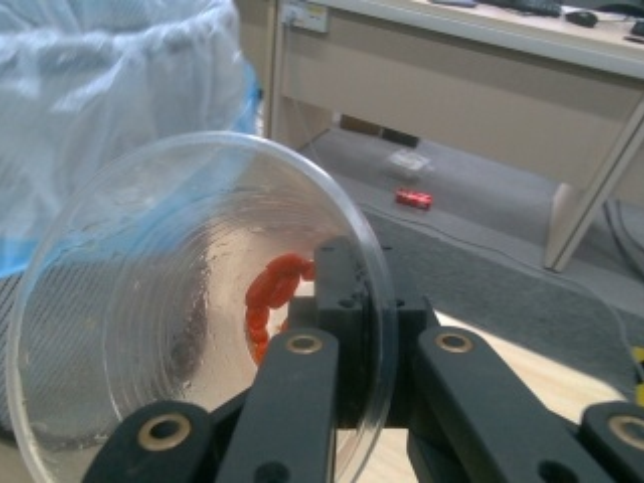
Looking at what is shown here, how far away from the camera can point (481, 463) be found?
0.05m

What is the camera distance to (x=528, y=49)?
1.22 metres

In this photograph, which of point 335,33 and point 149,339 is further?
point 335,33

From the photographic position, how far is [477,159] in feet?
7.11

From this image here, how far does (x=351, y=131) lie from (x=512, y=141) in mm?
981

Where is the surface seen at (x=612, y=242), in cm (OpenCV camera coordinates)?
(115.1, 0.5, 175.1)

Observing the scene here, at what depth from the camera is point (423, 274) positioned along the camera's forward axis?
4.865 ft

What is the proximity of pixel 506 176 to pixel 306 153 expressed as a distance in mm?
940

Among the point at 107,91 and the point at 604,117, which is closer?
the point at 107,91

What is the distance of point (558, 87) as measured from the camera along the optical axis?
4.124 ft

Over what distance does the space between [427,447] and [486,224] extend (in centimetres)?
178.4

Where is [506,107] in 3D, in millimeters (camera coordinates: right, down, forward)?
(564, -410, 1351)

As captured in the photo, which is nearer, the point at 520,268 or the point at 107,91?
the point at 107,91

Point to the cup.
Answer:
[188, 310]

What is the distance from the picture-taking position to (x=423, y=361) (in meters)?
0.07

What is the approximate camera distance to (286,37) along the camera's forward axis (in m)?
1.53

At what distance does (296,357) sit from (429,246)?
1.58 metres

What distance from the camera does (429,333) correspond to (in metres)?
0.07
